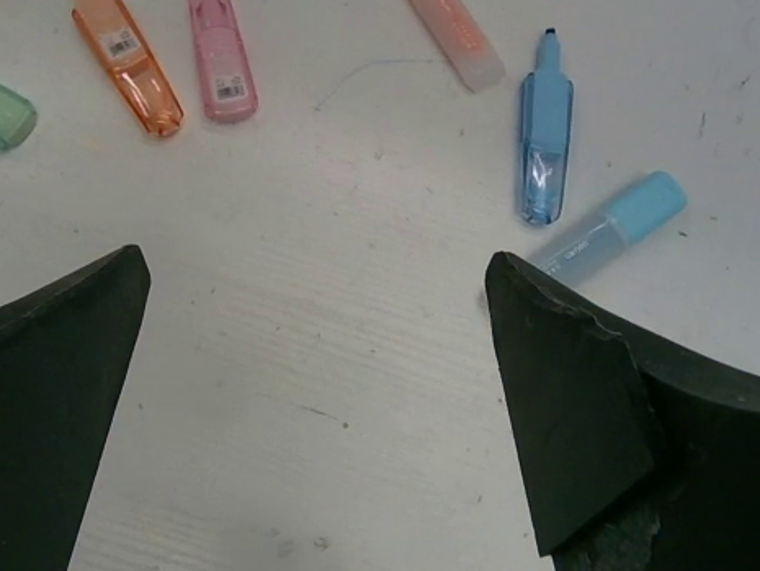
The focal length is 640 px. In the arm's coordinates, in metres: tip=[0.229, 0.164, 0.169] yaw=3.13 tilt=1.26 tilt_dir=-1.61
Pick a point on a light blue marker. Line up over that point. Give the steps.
Light blue marker: at (656, 198)
Going straight down, the gripper lands at: (298, 355)
Gap right in the picture ≈ 0.177 m
Gap up in the picture ≈ 0.078 m
Picture right, in the arm's axes = (cos(yaw), sin(yaw)) = (cos(3.13), sin(3.13)) = (-1.000, 0.012)
Picture up, in the arm's axes = (-sin(yaw), cos(yaw)) = (-0.012, -1.000)
Move = gap right · picture right + gap up · picture up = 0.177 · (-1.000, 0.012) + 0.078 · (-0.012, -1.000) = (-0.178, -0.076) m
Goal = tip + move = (0.229, 0.164) + (-0.178, -0.076) = (0.051, 0.088) m
Distance to move = √((-0.178)² + (-0.076)²) = 0.194 m
Lined up before the move (within 0.02 m)? 0.194 ≥ 0.02, so no
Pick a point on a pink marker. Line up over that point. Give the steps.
Pink marker: at (228, 80)
Going straight down, the gripper lands at: (298, 355)
Gap right in the picture ≈ -0.040 m
Gap up in the picture ≈ 0.131 m
Picture right, in the arm's axes = (cos(yaw), sin(yaw)) = (cos(3.13), sin(3.13)) = (-1.000, 0.012)
Picture up, in the arm's axes = (-sin(yaw), cos(yaw)) = (-0.012, -1.000)
Move = gap right · picture right + gap up · picture up = -0.040 · (-1.000, 0.012) + 0.131 · (-0.012, -1.000) = (0.038, -0.131) m
Goal = tip + move = (0.229, 0.164) + (0.038, -0.131) = (0.267, 0.033) m
Distance to move = √(0.038² + (-0.131)²) = 0.136 m
Lined up before the move (within 0.02 m)? 0.136 ≥ 0.02, so no
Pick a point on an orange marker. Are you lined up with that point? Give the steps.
Orange marker: at (110, 31)
Going straight down, the gripper lands at: (298, 355)
Gap right in the picture ≈ -0.100 m
Gap up in the picture ≈ 0.155 m
Picture right, in the arm's axes = (cos(yaw), sin(yaw)) = (cos(3.13), sin(3.13)) = (-1.000, 0.012)
Picture up, in the arm's axes = (-sin(yaw), cos(yaw)) = (-0.012, -1.000)
Move = gap right · picture right + gap up · picture up = -0.100 · (-1.000, 0.012) + 0.155 · (-0.012, -1.000) = (0.098, -0.156) m
Goal = tip + move = (0.229, 0.164) + (0.098, -0.156) = (0.327, 0.008) m
Distance to move = √(0.098² + (-0.156)²) = 0.184 m
Lined up (within 0.02 m)? 0.184 ≥ 0.02, so no
